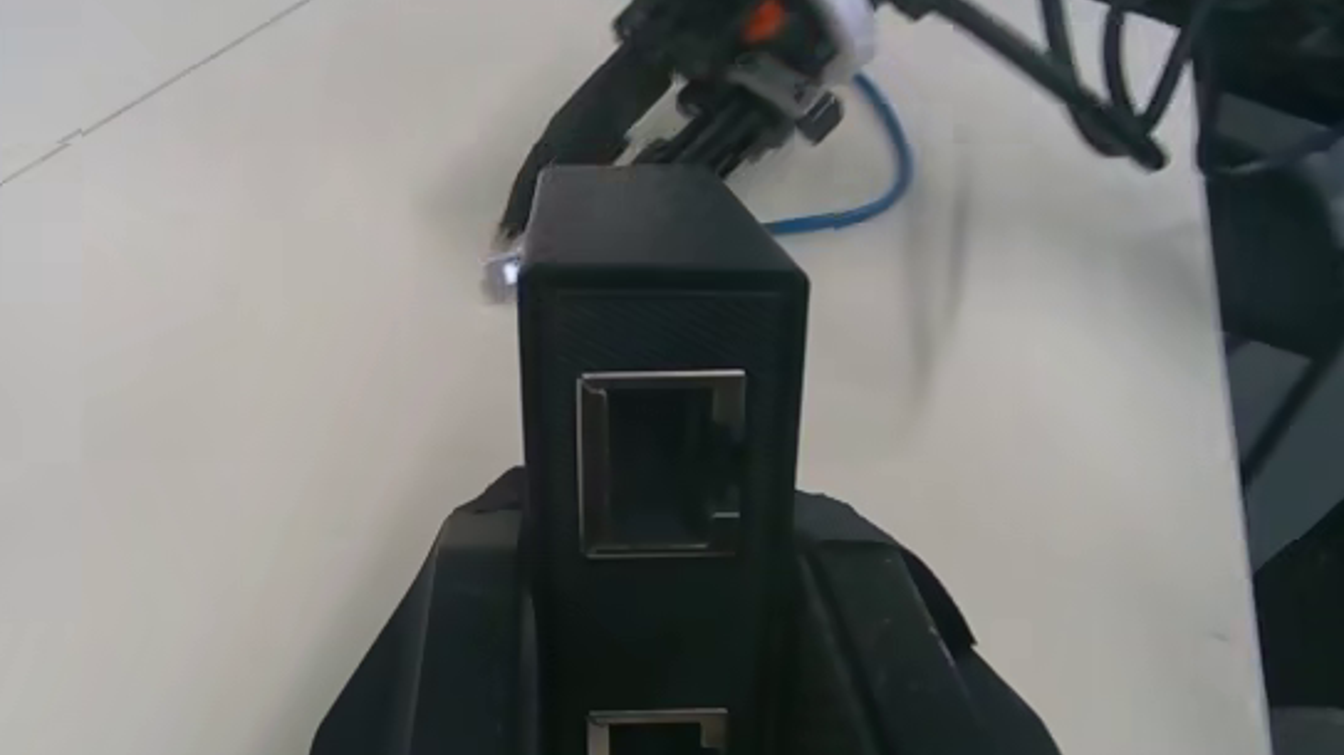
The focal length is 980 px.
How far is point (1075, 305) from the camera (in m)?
0.345
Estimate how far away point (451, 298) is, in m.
0.288
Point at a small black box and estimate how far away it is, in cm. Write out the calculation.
Pixel: (659, 298)
Edges: (525, 535), (790, 535)
Size in the image = 790 − 525 = 265 px
Physical size ≈ 2.0 cm
Depth = focal length × physical size ÷ size in the image = 980 × 2.0 ÷ 265 = 7.4 cm
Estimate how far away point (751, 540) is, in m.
0.072
